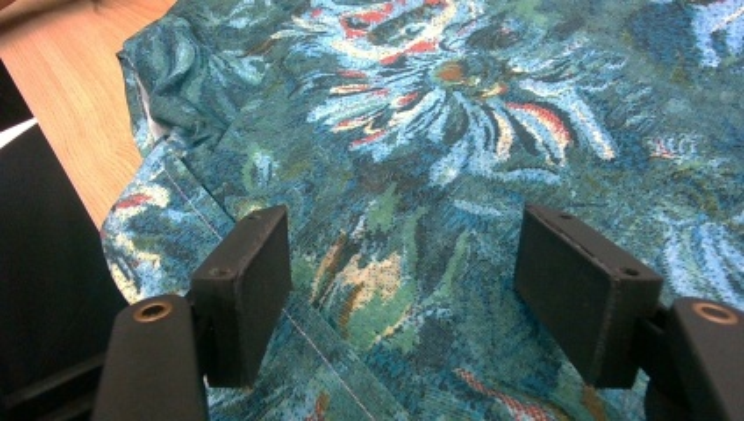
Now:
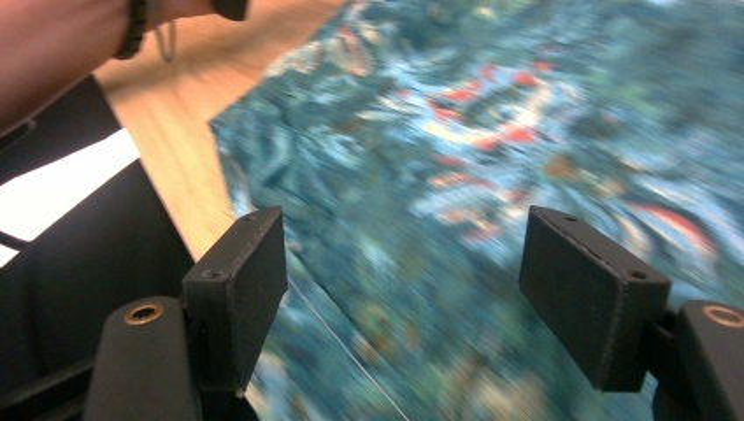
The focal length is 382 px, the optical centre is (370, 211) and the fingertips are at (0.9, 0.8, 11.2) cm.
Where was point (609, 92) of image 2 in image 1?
[507, 4]
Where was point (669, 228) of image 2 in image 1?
[538, 124]
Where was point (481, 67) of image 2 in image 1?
out of view
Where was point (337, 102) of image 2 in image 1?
[252, 26]
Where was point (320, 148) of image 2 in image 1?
[232, 69]
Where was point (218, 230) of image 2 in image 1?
[109, 170]
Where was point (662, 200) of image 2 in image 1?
[536, 99]
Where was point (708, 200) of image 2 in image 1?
[574, 97]
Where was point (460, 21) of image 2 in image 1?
out of view
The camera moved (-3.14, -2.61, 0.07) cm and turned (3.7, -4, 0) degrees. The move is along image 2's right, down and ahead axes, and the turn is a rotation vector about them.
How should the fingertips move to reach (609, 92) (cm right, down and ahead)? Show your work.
In image 1: (507, 4)
Lens distortion: small
Without the rotation = (507, 4) rotated by (-3.7, 4, 0) degrees = (533, 30)
Disparity in x = 533 - 609 = -76 px
Pixels from centre = 533 - 370 = 163 px
Depth = (focal length × move right - pixels from centre × move ahead) / disparity = (382 × (-3.14) - 163 × 0.07) / (-76) = (-1199.48 - 11.41) / (-76) = -1210.89 / (-76) = 15.9 cm
Right of the camera ≈ 10.1 cm
Down from the camera ≈ -5.0 cm
Offset = (right, down, depth) - fingertips = (10.1, -5.0, 15.9) - (0.9, 0.8, 11.2) = (9.2, -5.8, 4.7) cm
Would the fingertips close on that exact spot? no
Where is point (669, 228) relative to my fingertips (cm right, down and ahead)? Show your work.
In image 1: (538, 124)
Lens distortion: small
Without the rotation = (538, 124) rotated by (-3.7, 4, 0) degrees = (568, 147)
Disparity in x = 568 - 669 = -101 px
Pixels from centre = 568 - 370 = 198 px
Depth = (focal length × move right - pixels from centre × move ahead) / disparity = (382 × (-3.14) - 198 × 0.07) / (-101) = (-1199.48 - 13.86) / (-101) = -1213.34 / (-101) = 12.0 cm
Right of the camera = (x - centre x) × depth / focal length = (669 - 370) × 12.0 / 382 = 9.4 cm
Down from the camera = (y - centre y) × depth / focal length = (228 - 211) × 12.0 / 382 = 0.5 cm
Offset = (right, down, depth) - fingertips = (9.4, 0.5, 12.0) - (0.9, 0.8, 11.2) = (8.5, -0.3, 0.8) cm
Would the fingertips close on that exact spot? no
